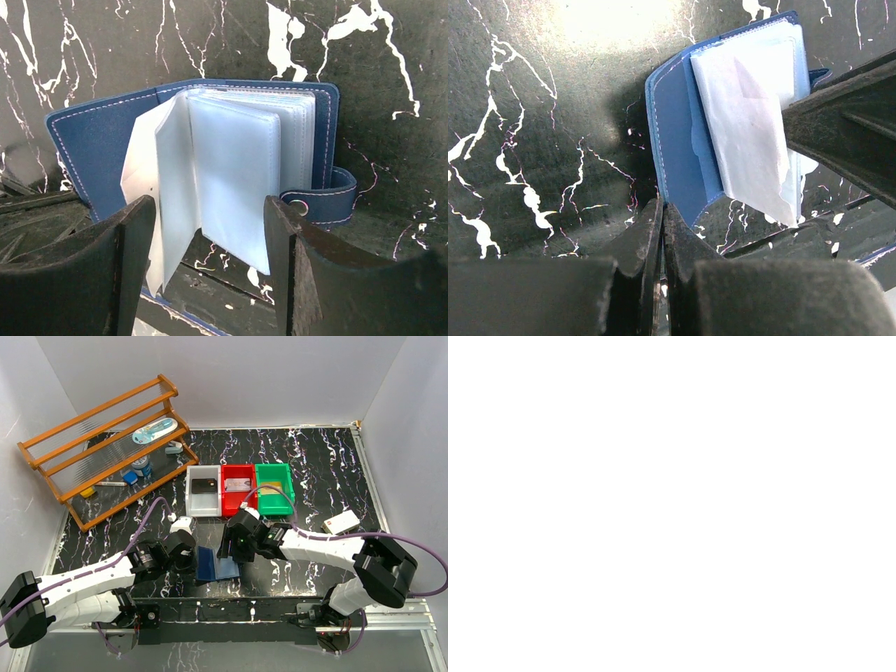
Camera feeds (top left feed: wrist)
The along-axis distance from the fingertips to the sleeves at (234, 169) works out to 0.7 in.
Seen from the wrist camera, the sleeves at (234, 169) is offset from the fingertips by 0.5 in right.
